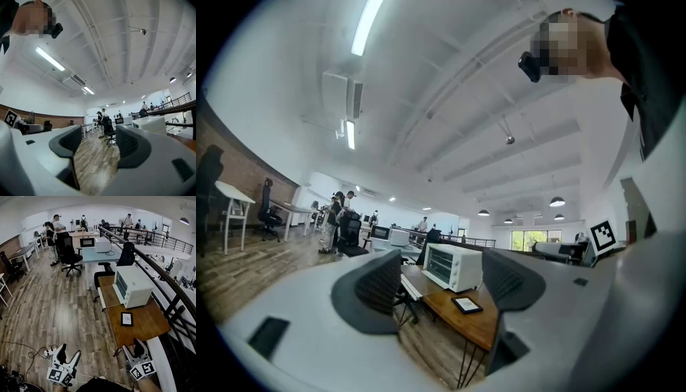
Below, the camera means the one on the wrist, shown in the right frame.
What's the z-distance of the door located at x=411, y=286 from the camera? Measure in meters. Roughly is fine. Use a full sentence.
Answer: The camera is separated from the door located at x=411, y=286 by 0.61 meters.
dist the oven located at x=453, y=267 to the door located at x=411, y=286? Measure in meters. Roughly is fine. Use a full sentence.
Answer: The 3D distance between the oven located at x=453, y=267 and the door located at x=411, y=286 comes to 0.29 meters.
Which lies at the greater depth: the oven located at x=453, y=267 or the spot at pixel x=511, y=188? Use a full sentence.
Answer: Of the oven located at x=453, y=267 and the spot at pixel x=511, y=188, the one with the larger depth is the spot at pixel x=511, y=188.
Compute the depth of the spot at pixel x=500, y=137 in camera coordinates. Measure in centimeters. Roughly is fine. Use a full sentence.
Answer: The camera sees the spot at pixel x=500, y=137 at a depth of 271 centimeters.
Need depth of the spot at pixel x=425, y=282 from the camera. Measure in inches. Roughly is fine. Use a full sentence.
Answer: From the viewpoint of this photo, the spot at pixel x=425, y=282 is 27 inches away.
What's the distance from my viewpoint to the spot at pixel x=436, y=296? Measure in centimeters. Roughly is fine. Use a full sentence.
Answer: Relative to the camera, the spot at pixel x=436, y=296 sits at a depth of 54 centimeters.
